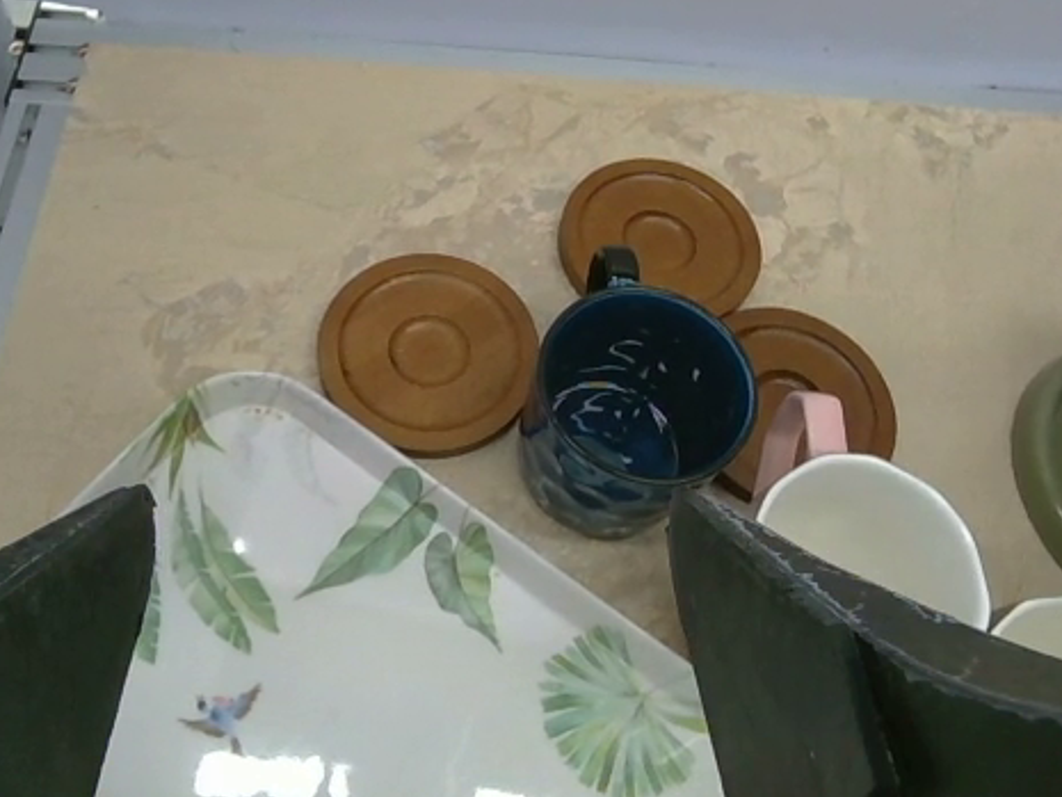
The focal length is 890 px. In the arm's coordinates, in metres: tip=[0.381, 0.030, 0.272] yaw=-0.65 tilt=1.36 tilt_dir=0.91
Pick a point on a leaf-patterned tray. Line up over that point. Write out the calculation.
Leaf-patterned tray: at (375, 695)
Going straight down, the gripper lands at: (396, 717)
Gap right in the picture ≈ -0.009 m
Gap up in the picture ≈ 0.009 m
Picture right, in the arm's axes = (cos(yaw), sin(yaw)) = (cos(-0.65), sin(-0.65)) = (0.796, -0.605)
Picture up, in the arm's axes = (-sin(yaw), cos(yaw)) = (0.605, 0.796)
Move = gap right * picture right + gap up * picture up = -0.009 * (0.796, -0.605) + 0.009 * (0.605, 0.796) = (-0.002, 0.013) m
Goal = tip + move = (0.381, 0.030) + (-0.002, 0.013) = (0.379, 0.043) m
Length of the move = sqrt((-0.002)^2 + 0.013^2) = 0.013 m
Lined up already (within 0.02 m)? 0.013 < 0.02, so yes
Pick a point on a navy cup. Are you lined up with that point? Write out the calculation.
Navy cup: at (642, 398)
Going straight down, the gripper lands at: (396, 717)
Gap right in the picture ≈ 0.110 m
Gap up in the picture ≈ 0.136 m
Picture right, in the arm's axes = (cos(yaw), sin(yaw)) = (cos(-0.65), sin(-0.65)) = (0.796, -0.605)
Picture up, in the arm's axes = (-sin(yaw), cos(yaw)) = (0.605, 0.796)
Move = gap right * picture right + gap up * picture up = 0.110 * (0.796, -0.605) + 0.136 * (0.605, 0.796) = (0.170, 0.042) m
Goal = tip + move = (0.381, 0.030) + (0.170, 0.042) = (0.551, 0.072) m
Length of the move = sqrt(0.170^2 + 0.042^2) = 0.175 m
Lined up (within 0.02 m)? 0.175 >= 0.02, so no
